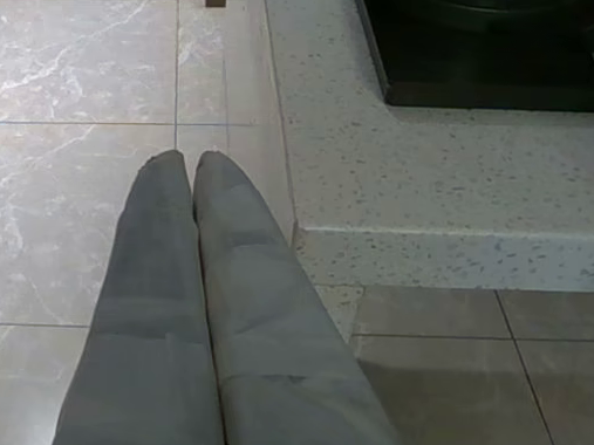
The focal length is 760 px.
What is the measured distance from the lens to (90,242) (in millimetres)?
1254

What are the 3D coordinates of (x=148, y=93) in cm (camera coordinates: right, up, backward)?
(-30.5, 26.5, -153.3)

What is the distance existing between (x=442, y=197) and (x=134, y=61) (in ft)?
4.35

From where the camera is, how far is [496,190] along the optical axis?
39.4cm

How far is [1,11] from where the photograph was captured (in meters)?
1.68

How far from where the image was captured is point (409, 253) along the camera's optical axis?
0.38 meters

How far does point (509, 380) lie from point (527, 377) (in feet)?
0.09

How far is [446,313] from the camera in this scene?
1196 millimetres

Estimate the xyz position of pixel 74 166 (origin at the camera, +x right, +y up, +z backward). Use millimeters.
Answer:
(-414, 104, -1369)

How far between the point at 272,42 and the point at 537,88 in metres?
0.15

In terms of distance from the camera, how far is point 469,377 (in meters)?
1.13

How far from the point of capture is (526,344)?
3.857 ft

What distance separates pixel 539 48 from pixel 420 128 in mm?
84

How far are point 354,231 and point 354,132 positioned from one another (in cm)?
6.8

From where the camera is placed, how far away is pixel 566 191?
398mm

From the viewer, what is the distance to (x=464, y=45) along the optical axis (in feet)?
1.46

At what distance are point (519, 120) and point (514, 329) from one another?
32.09 inches

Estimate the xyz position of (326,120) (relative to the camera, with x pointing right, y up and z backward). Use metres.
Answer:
(0.013, 0.055, -0.422)
